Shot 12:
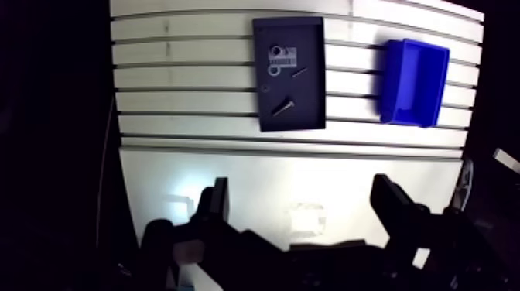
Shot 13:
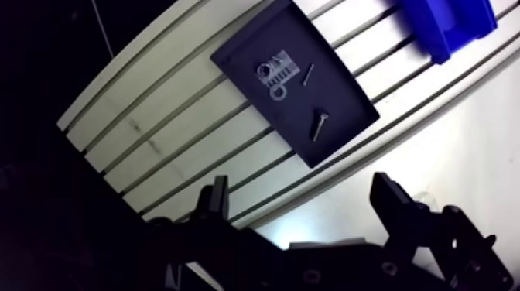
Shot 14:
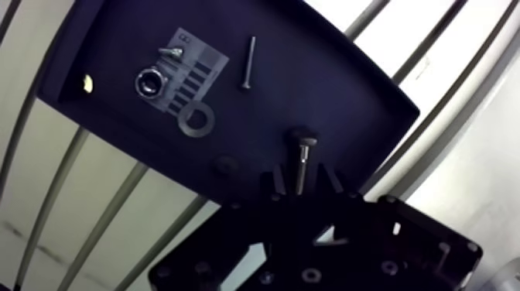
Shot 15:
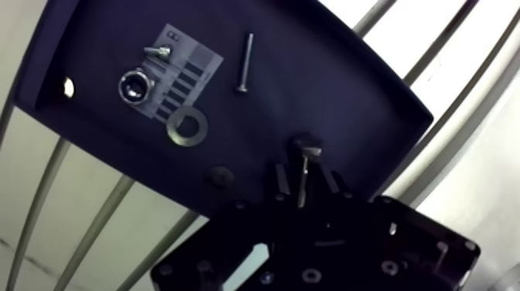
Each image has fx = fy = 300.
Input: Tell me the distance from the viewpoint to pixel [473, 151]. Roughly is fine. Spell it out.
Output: nineteen centimetres
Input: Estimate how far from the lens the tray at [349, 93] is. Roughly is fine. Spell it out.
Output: seventeen centimetres
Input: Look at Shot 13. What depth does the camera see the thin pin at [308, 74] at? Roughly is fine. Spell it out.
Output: thirty-eight centimetres
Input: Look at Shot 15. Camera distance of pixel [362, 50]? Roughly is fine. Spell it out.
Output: fourteen centimetres
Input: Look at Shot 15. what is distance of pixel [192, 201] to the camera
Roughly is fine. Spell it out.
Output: sixteen centimetres
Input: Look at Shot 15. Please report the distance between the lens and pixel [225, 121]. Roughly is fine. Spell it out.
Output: seventeen centimetres
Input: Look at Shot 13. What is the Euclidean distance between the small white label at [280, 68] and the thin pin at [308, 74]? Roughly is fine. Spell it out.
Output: four centimetres
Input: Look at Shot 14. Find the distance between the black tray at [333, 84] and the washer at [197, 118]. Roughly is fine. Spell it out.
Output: nine centimetres
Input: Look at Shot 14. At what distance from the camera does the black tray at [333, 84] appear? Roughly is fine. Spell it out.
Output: nineteen centimetres
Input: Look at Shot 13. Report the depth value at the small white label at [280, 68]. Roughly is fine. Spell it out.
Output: thirty-eight centimetres
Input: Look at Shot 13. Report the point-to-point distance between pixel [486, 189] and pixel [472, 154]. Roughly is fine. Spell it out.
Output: eleven centimetres
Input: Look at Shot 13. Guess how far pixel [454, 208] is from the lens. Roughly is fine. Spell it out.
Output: twelve centimetres
